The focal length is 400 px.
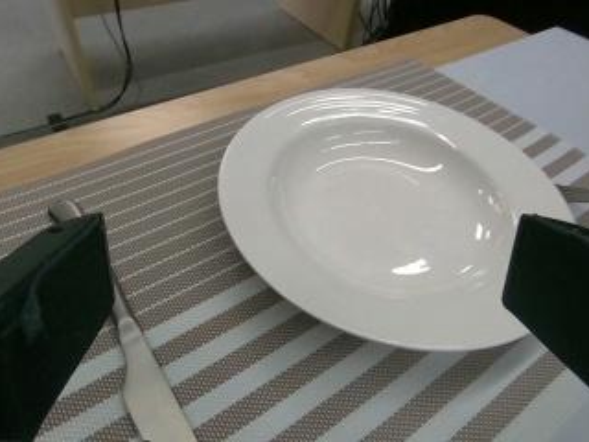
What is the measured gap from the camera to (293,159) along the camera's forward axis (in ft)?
0.916

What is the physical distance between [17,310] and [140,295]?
0.172 metres

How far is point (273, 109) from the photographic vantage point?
0.289 meters

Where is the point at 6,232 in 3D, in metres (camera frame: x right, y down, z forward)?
(-0.182, 0.008, 0.237)

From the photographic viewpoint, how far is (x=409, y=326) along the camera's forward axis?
7.56 inches

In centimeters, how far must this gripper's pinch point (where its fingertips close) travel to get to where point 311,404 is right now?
11.6

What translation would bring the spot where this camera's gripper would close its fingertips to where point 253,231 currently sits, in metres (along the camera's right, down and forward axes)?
(-0.025, -0.001, 0.106)

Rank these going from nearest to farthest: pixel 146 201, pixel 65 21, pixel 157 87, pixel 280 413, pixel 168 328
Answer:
pixel 280 413 → pixel 168 328 → pixel 146 201 → pixel 65 21 → pixel 157 87

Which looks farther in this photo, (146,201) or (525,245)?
(146,201)

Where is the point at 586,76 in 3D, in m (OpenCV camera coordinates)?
(0.310, -0.155, 0.448)

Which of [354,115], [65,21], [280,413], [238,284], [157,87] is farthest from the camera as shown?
[157,87]

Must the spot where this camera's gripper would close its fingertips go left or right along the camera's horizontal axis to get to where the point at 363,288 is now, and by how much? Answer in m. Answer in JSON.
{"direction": "right", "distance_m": 0.035}

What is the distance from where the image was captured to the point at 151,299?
0.220 meters

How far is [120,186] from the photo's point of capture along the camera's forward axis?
27.4 centimetres

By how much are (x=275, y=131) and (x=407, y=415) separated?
0.189 metres

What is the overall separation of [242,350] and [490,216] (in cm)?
18.0

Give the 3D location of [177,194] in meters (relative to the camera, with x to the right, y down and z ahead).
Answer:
(-0.083, -0.019, 0.275)

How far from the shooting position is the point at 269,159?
0.264 metres

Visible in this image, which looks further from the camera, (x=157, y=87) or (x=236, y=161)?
(x=157, y=87)

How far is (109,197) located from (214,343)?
13.1 cm

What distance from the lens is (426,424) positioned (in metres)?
0.195

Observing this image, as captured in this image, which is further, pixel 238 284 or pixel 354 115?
pixel 354 115

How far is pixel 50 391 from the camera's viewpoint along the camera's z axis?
0.211 feet

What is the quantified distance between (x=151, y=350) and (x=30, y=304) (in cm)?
15.4

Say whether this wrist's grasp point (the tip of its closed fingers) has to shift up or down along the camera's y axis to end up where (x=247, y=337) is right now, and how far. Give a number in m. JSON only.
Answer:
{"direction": "down", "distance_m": 0.056}

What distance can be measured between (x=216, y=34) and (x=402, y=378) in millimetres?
2152

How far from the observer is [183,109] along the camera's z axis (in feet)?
1.227
